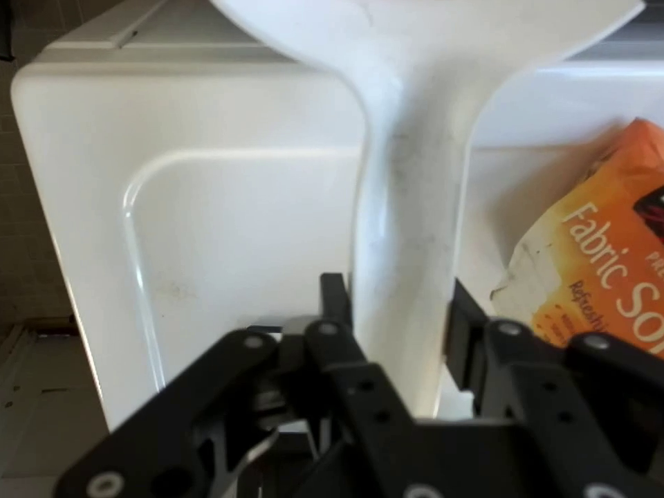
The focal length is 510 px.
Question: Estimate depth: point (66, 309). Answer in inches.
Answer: 54.7 inches

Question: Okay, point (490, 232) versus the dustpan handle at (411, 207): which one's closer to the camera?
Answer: the dustpan handle at (411, 207)

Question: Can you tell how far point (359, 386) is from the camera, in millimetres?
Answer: 97 millimetres

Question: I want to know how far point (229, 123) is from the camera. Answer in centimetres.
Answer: 22.1 centimetres

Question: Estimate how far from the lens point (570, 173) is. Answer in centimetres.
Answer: 25.7 centimetres

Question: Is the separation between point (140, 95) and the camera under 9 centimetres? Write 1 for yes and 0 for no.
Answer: 0

